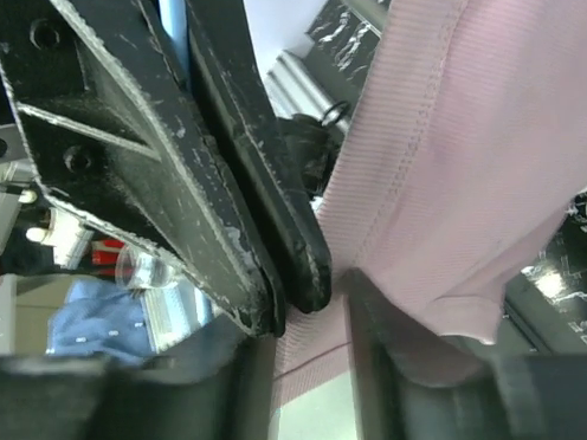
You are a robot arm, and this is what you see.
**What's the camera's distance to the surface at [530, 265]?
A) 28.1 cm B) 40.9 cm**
B) 40.9 cm

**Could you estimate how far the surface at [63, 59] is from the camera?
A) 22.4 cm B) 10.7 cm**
B) 10.7 cm

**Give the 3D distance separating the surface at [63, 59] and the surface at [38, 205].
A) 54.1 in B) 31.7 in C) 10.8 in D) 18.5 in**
A) 54.1 in

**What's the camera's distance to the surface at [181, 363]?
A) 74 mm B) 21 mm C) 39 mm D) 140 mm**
A) 74 mm

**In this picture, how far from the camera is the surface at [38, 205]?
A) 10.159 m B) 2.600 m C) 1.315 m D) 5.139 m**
C) 1.315 m

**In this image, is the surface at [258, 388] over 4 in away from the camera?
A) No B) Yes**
A) No

